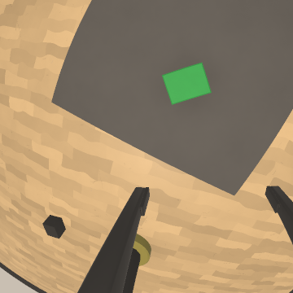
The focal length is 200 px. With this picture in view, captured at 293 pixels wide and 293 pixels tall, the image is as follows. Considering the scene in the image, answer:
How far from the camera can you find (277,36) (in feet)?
0.60

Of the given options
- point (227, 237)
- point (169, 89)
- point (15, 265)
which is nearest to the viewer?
point (169, 89)

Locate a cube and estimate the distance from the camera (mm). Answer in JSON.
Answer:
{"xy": [54, 226], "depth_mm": 347}

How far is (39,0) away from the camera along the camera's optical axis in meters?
0.23

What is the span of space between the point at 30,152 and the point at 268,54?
1.365ft

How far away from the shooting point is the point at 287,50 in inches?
7.32

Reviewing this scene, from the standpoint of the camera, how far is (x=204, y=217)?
300 millimetres

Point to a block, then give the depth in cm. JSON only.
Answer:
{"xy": [187, 83], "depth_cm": 19.8}

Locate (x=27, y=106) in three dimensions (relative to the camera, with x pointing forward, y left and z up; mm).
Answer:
(302, 212, 67)

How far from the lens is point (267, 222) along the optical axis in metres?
0.28

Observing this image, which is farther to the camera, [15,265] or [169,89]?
[15,265]

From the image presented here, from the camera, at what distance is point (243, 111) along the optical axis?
0.23 metres

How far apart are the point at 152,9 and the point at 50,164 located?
0.30 meters

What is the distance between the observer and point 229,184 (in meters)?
0.27

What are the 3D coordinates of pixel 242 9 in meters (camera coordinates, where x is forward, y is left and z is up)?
(0.184, -0.111, 0.175)

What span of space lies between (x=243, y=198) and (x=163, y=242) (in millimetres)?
171

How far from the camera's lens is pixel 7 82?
29.6cm

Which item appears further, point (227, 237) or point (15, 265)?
point (15, 265)

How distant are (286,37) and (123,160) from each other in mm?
287
